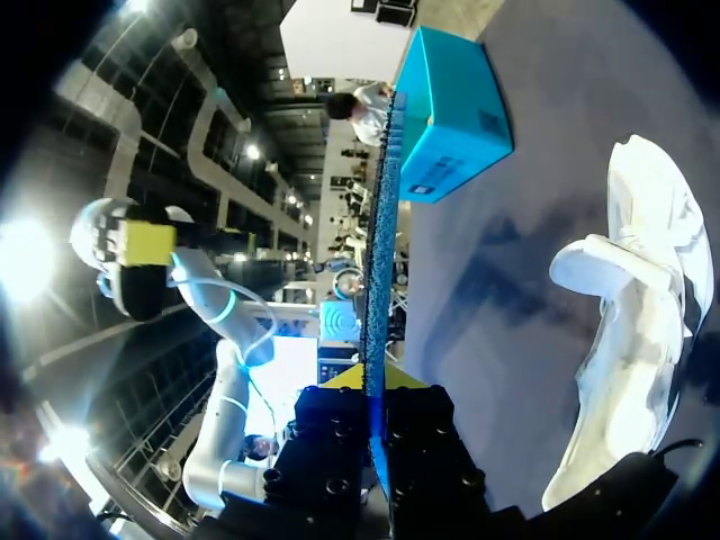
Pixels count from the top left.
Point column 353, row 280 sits 323 centimeters from the camera.
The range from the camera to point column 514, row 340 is 30 centimeters.
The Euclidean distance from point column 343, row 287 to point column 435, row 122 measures 305 centimeters.
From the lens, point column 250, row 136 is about 581 centimeters away.
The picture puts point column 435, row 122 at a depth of 26 centimeters.
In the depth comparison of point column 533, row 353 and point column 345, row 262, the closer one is point column 533, row 353.
